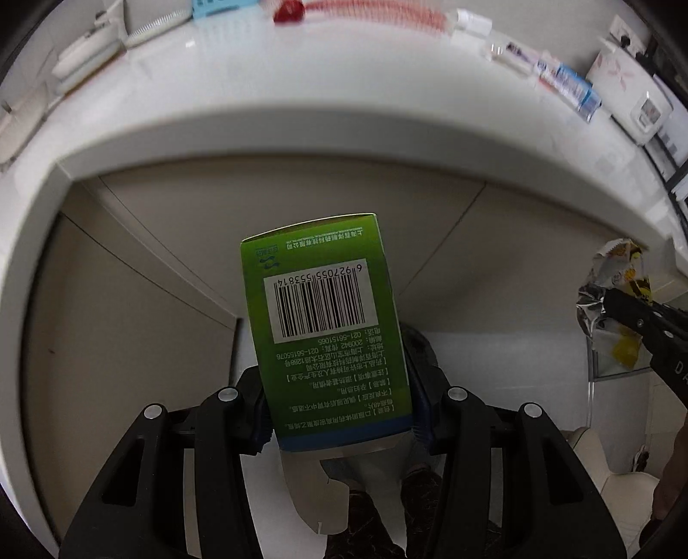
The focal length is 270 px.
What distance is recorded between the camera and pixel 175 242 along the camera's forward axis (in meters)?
0.318

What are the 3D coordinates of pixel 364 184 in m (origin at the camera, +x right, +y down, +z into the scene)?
(0.018, -0.080, 0.205)

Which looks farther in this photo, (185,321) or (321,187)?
(185,321)

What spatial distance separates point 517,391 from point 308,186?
1047 mm

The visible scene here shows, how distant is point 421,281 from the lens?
0.397m

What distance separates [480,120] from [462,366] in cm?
87.3

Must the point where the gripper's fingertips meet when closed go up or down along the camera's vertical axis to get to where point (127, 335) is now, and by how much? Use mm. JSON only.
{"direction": "down", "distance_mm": 48}

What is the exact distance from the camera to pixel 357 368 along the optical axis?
7.5cm

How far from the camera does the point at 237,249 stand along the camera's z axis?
33.1 cm

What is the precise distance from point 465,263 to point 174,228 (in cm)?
37.9

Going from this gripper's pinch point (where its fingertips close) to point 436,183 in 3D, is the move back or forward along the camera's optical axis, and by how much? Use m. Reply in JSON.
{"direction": "forward", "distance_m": 0.065}

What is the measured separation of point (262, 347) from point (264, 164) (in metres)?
0.160

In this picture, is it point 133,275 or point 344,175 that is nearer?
point 344,175

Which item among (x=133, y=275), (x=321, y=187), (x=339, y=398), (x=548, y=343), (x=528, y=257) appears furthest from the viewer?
(x=548, y=343)

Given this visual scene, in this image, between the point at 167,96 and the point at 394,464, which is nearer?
the point at 167,96

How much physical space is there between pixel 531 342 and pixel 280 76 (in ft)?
3.645

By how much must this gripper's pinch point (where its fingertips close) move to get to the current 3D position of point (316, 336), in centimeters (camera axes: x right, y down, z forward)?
(-0.7, -1.9, -5.5)

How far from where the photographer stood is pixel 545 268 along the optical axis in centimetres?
30.2

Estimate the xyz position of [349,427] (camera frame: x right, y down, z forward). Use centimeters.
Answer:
(0.2, 4.5, 7.3)

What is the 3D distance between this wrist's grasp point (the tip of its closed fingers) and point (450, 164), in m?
0.136

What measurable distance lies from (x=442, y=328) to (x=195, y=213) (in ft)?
2.338

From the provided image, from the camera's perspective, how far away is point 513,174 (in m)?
0.147

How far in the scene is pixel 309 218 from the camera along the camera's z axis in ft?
0.838

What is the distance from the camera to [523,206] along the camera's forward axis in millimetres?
199

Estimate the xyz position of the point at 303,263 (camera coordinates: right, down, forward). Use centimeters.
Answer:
(-1.1, -0.6, 7.8)

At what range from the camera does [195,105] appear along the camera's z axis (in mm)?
117

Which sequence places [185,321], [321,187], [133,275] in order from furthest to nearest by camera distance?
[185,321] → [133,275] → [321,187]
